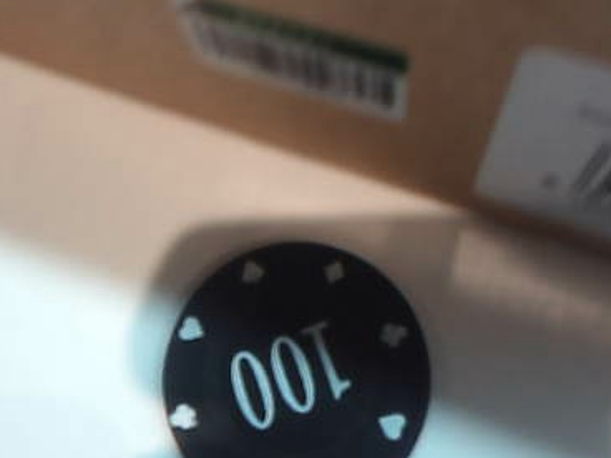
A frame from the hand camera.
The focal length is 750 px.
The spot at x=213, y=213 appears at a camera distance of 11.7 cm.
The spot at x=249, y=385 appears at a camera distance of 10.9 cm.
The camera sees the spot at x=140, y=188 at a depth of 11.9 cm.
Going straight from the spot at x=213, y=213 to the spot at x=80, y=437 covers 3.8 cm.
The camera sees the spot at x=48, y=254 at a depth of 11.8 cm.
